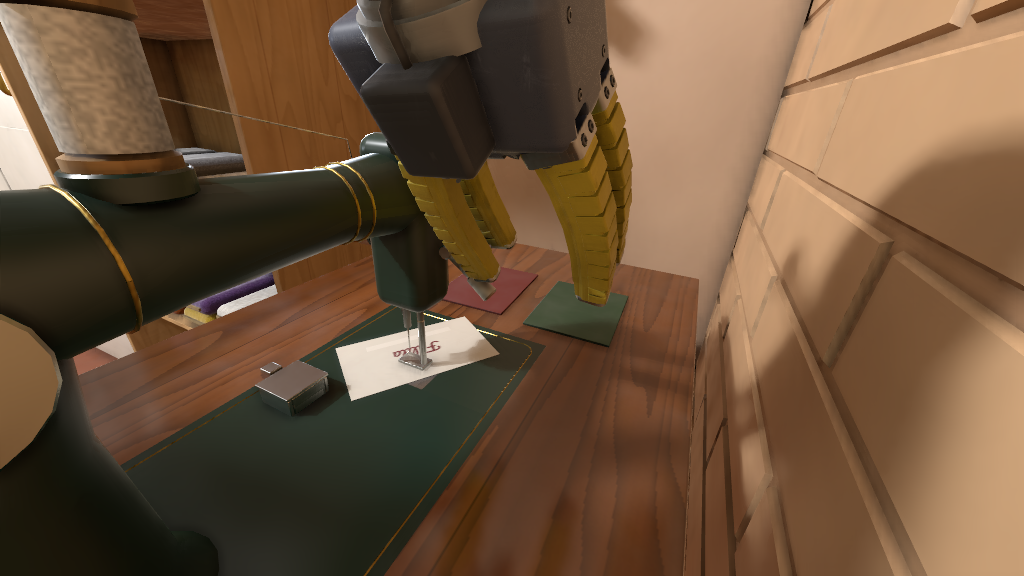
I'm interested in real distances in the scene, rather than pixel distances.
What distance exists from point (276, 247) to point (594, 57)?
15.1 centimetres

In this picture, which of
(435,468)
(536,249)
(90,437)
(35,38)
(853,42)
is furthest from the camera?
(536,249)

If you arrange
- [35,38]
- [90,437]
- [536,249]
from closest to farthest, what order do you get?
[35,38] → [90,437] → [536,249]

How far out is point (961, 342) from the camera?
12.2 cm

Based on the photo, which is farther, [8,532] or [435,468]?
[435,468]

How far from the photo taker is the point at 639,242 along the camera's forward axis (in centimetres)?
71.6

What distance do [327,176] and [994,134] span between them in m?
0.27

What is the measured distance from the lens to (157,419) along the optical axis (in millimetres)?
256

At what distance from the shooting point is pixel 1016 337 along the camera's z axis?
0.11m

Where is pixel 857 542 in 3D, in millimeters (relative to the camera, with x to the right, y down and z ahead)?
(137, 101, 148)

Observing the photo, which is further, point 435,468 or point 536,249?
point 536,249

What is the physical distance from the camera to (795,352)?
0.850ft

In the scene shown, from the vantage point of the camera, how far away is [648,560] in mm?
189

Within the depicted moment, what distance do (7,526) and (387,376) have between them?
8.00 inches

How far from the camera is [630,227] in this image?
713 mm

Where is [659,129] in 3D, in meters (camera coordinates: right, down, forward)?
(0.249, -0.268, 0.631)

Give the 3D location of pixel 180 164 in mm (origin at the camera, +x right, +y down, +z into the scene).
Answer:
(-120, -45, 135)

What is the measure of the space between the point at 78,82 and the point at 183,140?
1.40m

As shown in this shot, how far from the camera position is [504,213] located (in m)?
0.25

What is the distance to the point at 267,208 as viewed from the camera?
0.523 ft

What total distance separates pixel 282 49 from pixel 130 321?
0.64 metres

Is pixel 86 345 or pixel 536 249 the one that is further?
pixel 536 249

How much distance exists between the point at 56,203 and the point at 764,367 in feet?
1.38
